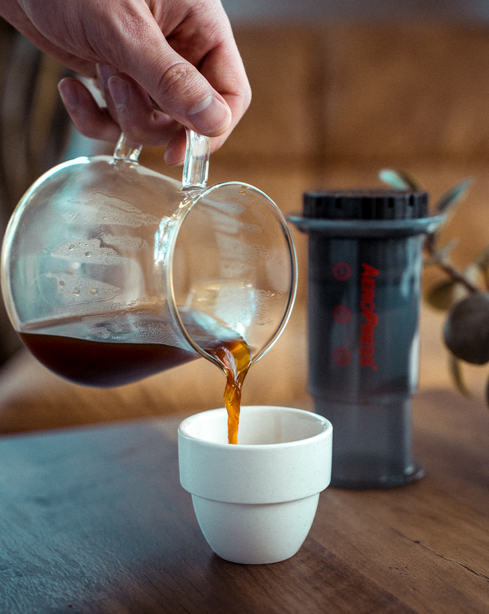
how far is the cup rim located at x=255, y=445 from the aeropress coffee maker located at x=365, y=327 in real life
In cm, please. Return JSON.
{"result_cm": 14.2}

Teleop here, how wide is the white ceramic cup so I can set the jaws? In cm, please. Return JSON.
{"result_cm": 7.4}

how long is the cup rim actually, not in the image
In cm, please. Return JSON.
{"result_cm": 7.3}

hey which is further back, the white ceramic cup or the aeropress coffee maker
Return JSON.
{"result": "aeropress coffee maker"}

